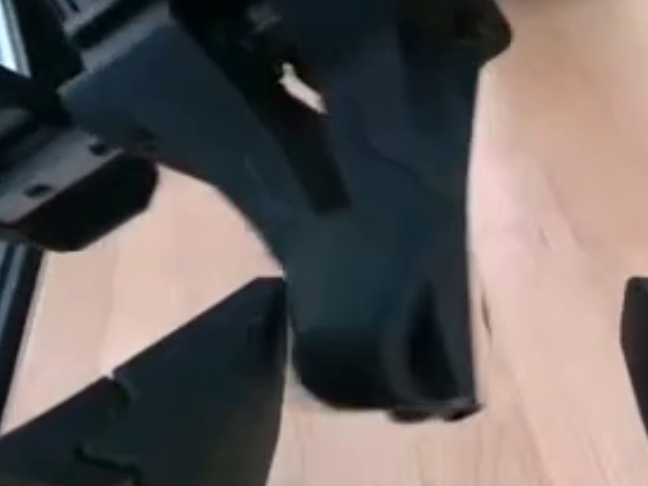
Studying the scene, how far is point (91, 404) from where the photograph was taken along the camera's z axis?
7.0 cm

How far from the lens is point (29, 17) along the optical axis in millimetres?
528

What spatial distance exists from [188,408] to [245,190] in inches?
2.85

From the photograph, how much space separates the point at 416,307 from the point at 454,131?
30mm

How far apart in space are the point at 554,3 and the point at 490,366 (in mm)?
284

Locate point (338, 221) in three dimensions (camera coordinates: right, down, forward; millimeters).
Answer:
(3, -4, 129)

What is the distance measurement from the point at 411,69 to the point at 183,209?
0.337 meters

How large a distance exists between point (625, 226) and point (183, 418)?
1.065ft

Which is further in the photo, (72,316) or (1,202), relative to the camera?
(72,316)

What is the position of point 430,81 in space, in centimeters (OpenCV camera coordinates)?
(1.8, -2.7, 12.6)

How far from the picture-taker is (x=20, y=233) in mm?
188

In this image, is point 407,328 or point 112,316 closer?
point 407,328

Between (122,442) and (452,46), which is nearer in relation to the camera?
(122,442)

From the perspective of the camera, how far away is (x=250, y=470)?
0.289ft

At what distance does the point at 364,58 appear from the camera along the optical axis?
125 mm

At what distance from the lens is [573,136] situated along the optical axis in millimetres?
403

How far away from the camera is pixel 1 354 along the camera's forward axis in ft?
1.336

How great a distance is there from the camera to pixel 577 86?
0.429 meters

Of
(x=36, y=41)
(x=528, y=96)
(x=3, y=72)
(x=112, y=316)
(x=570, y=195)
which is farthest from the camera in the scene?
(x=36, y=41)

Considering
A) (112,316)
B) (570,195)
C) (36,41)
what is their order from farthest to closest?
(36,41) > (112,316) > (570,195)

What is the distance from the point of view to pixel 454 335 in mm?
128

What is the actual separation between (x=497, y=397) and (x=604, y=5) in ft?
0.959

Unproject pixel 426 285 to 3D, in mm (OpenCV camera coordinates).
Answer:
(17, 7, 124)
